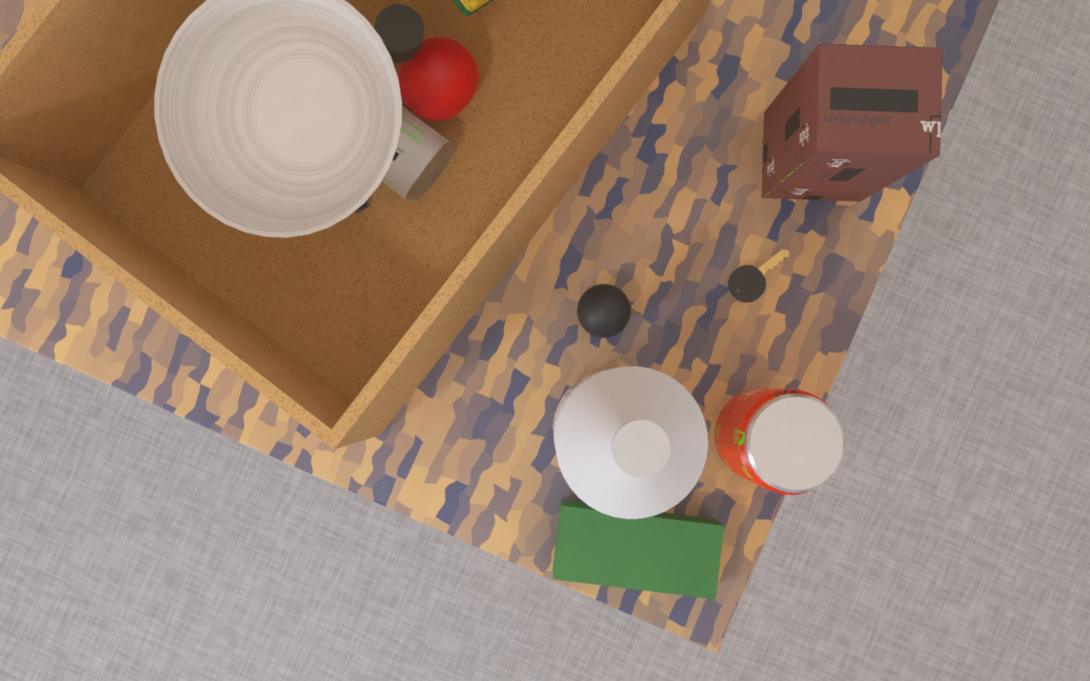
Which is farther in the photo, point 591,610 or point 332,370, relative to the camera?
point 591,610

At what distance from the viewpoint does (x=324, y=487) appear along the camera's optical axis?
5.466 ft

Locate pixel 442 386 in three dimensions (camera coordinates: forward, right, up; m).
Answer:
(1.008, -0.077, -0.035)

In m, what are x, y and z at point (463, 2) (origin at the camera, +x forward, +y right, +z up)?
(0.900, -0.054, 0.226)

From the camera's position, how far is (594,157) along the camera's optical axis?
1014 mm

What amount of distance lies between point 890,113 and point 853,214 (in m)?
0.210

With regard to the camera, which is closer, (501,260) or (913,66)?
(913,66)

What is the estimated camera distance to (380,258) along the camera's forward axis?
1.009m

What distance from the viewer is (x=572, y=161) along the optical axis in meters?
0.881

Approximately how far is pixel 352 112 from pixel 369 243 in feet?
0.523

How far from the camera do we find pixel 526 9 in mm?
1015

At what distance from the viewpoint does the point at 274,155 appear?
878 mm

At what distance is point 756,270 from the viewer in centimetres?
100.8

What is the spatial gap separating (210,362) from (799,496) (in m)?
0.884

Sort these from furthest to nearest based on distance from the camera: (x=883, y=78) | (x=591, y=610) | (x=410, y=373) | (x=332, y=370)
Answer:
(x=591, y=610)
(x=332, y=370)
(x=410, y=373)
(x=883, y=78)

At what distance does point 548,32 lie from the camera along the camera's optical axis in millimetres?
1014

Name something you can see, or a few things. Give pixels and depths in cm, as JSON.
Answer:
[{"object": "key", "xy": [753, 278], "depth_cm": 100.8}, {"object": "cylinder", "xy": [400, 31], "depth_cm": 93.0}]

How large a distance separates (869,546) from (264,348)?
98.5 cm
